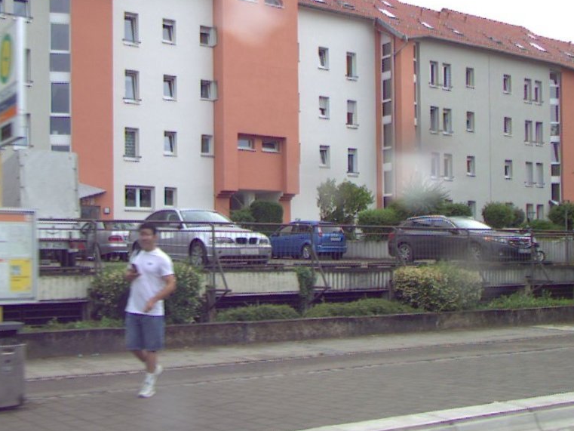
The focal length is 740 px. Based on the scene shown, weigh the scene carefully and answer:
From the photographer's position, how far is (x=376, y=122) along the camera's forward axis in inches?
1774

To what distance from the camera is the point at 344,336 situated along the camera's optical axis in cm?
1391

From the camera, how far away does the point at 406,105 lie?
44.7 metres

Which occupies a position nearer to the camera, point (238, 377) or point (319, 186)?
point (238, 377)

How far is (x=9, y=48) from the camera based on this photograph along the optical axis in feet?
20.6

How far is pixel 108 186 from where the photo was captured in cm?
3215

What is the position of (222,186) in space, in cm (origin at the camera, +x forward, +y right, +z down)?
(3746, -335, -141)

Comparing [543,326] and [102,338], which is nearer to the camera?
[102,338]

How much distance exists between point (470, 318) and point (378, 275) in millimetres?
2159

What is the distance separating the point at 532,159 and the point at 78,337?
46.5 metres

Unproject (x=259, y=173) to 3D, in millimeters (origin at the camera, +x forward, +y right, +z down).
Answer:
(39113, -1556, -2106)

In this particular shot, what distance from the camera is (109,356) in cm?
1053

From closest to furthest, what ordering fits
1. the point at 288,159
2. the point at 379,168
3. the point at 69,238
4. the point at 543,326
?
the point at 69,238, the point at 543,326, the point at 288,159, the point at 379,168

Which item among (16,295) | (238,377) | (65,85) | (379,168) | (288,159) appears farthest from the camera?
(379,168)

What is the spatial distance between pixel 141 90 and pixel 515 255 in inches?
816

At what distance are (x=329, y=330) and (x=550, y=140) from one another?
145 feet

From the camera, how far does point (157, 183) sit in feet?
117

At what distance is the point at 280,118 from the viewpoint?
39618 millimetres

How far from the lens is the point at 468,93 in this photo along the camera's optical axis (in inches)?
1931

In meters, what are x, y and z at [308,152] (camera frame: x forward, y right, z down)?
(41.90, 1.03, -3.31)

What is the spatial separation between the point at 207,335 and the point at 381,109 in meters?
33.8

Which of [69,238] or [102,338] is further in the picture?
[69,238]

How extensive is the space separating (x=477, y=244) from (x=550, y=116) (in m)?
35.6
